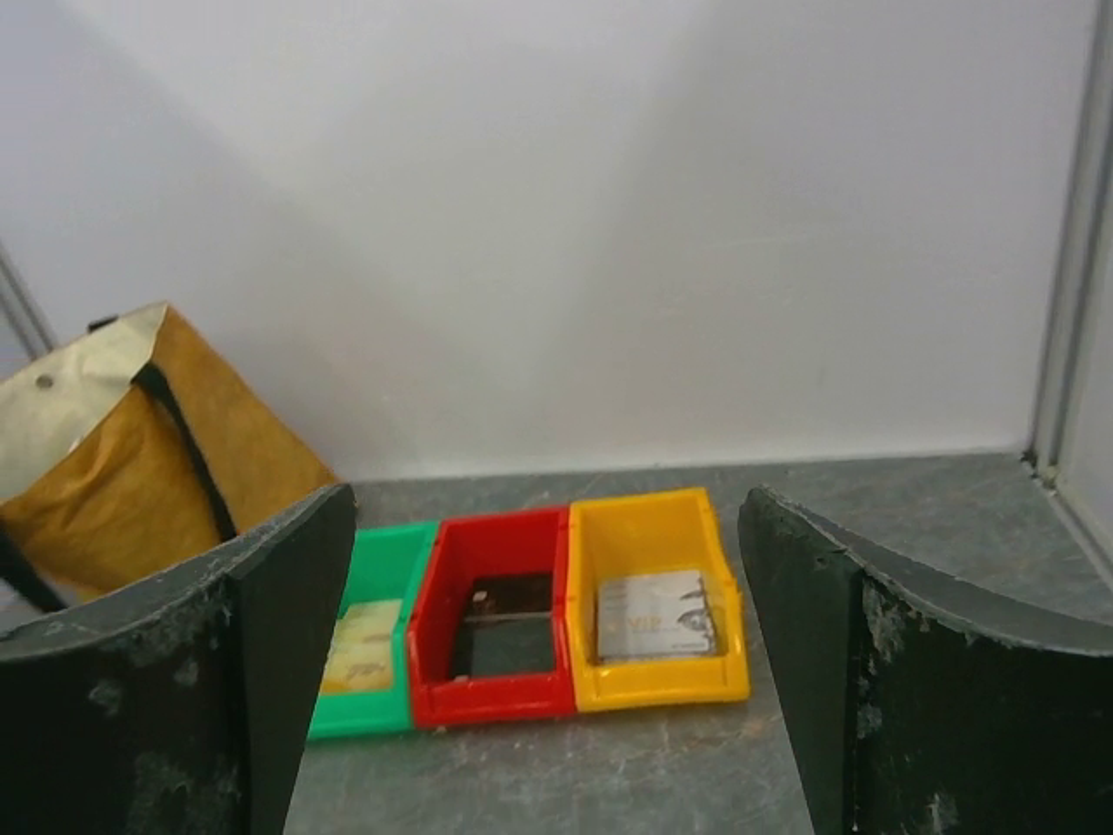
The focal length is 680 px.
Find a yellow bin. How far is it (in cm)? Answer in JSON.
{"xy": [654, 531], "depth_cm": 59.2}
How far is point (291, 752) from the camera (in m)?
0.114
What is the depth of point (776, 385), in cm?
73.4
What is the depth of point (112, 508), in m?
0.544
